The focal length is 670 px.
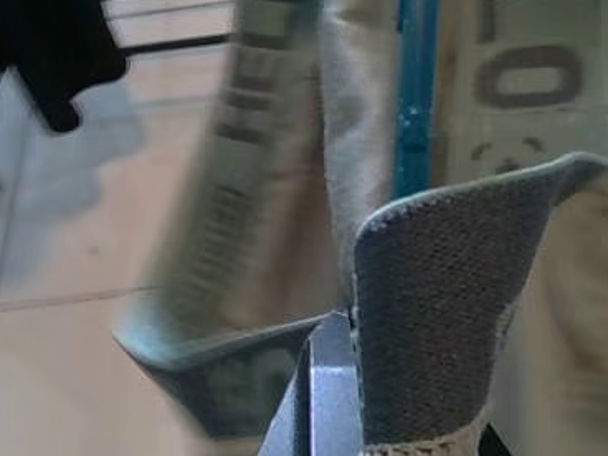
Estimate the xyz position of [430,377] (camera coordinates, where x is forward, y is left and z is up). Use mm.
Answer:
(58, -11, -13)

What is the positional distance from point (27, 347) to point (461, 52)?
2.788 feet

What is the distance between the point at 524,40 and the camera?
0.110 m

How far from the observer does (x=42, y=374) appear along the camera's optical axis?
823 millimetres

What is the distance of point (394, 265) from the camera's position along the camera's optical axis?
5.9 cm

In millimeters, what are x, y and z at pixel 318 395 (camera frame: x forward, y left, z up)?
(78, -2, -19)

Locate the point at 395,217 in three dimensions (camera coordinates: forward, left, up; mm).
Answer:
(60, -8, 1)

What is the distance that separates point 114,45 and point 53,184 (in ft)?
0.788

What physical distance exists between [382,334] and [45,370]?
0.847m

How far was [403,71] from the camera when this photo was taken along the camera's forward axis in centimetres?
10.7

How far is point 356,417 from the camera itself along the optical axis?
0.234 ft

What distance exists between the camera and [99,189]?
3.121 feet

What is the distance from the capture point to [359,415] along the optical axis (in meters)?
0.069

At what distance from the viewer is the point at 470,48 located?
110mm

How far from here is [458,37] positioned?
110mm
